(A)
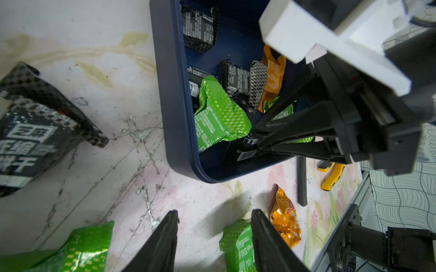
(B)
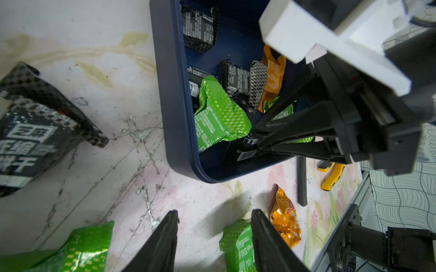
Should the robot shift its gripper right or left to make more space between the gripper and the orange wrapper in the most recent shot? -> left
